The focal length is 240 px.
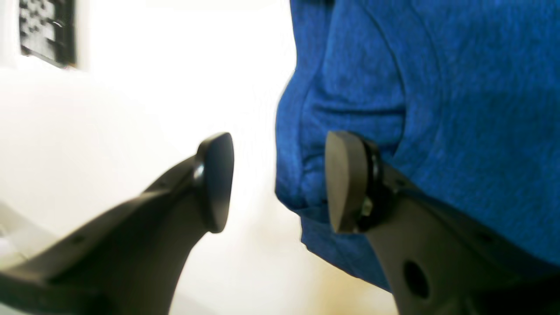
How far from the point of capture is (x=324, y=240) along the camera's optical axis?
0.211 meters

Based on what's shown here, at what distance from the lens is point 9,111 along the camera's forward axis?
1.478 ft

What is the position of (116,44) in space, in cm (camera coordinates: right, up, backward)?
(-19.2, 13.2, -26.9)

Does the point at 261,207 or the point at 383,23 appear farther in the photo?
the point at 261,207

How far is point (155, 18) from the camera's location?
0.229m

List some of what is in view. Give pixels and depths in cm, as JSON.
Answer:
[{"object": "keyboard", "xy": [46, 28], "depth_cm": 30.7}, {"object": "t-shirt", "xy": [437, 109], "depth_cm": 15.0}]

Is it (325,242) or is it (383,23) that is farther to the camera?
(325,242)

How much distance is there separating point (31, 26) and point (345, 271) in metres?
0.515

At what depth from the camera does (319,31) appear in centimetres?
16.7

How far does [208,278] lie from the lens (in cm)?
32.6

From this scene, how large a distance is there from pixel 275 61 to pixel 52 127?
1.451 ft

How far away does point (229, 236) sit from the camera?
0.279 meters

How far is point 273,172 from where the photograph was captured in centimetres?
21.7

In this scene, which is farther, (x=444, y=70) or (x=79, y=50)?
(x=79, y=50)

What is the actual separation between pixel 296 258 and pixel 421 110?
0.174 m

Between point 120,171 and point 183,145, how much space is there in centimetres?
14.7

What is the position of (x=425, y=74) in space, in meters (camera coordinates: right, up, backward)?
(0.088, 0.054, -0.148)

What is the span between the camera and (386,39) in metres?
0.152
